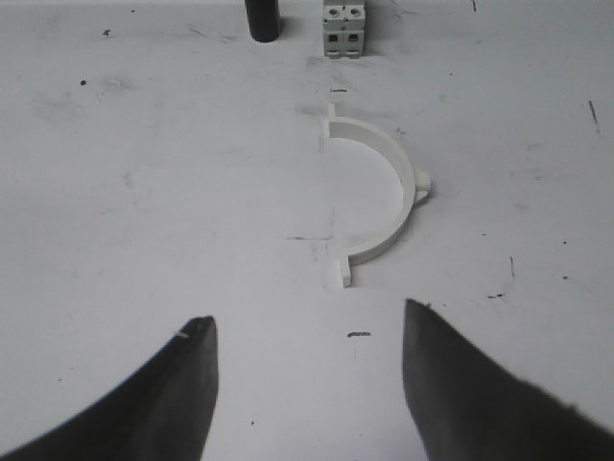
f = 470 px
For the spot at (187, 188) versus the spot at (129, 431), the deeper object is the spot at (187, 188).
Of the spot at (476, 226) and the spot at (141, 386), nearest the camera position is the spot at (141, 386).
Of the two, the spot at (55, 70) and the spot at (432, 333), the one nearest the camera is the spot at (432, 333).
In camera coordinates, the spot at (346, 130) has a depth of 385 mm.
